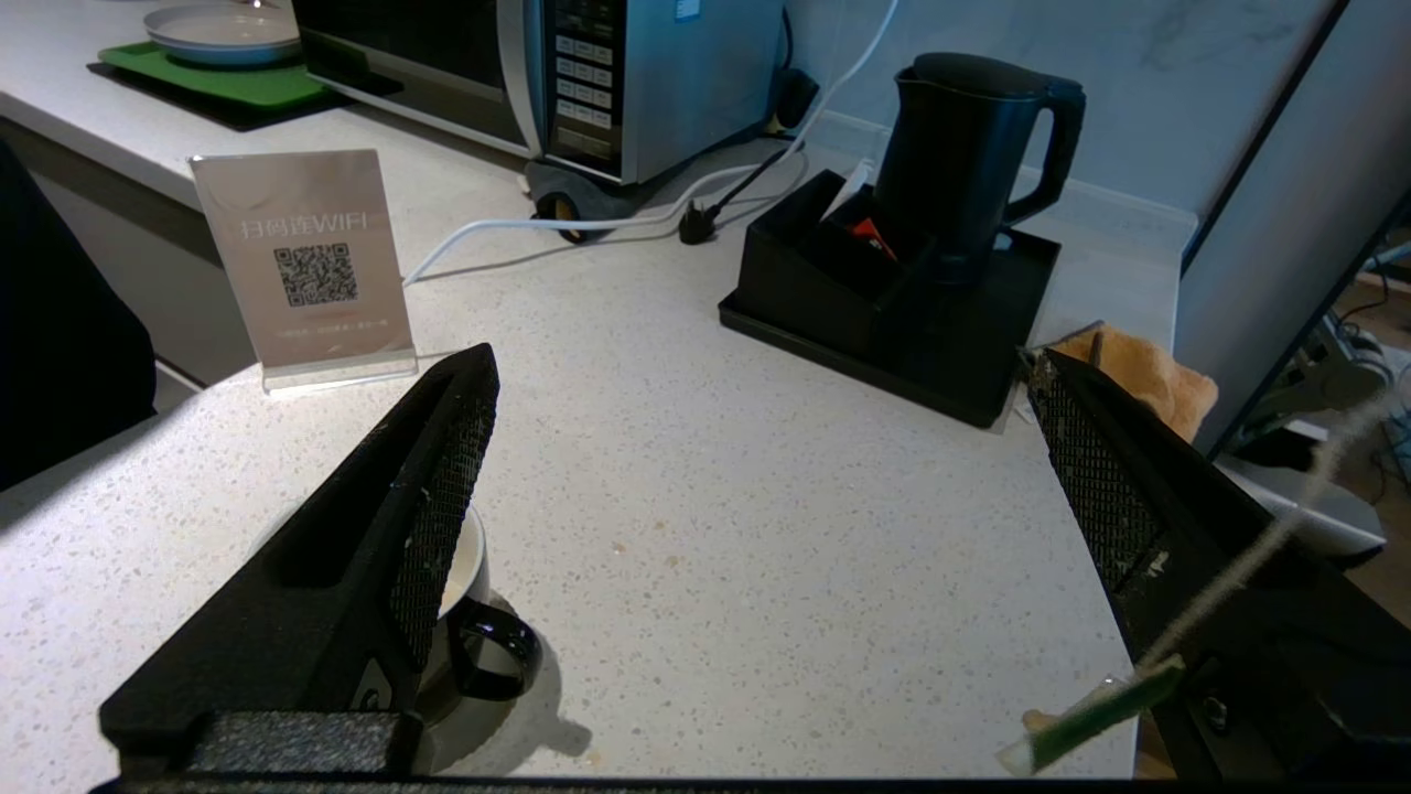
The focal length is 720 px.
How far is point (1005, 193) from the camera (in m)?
0.643
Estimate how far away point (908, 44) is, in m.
0.845
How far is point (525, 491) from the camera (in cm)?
43.6
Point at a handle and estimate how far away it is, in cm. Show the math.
Location: (1065, 100)
Opposite edges: (1027, 217), (1074, 82)
Apparent size = √((1074 − 1027)² + (217 − 82)²) = 143 px
Physical size ≈ 12.9 cm
Distance = focal length × physical size / apparent size = 720 × 12.9 / 143 = 65.0 cm
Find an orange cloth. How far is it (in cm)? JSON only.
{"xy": [1173, 389], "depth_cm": 55.0}
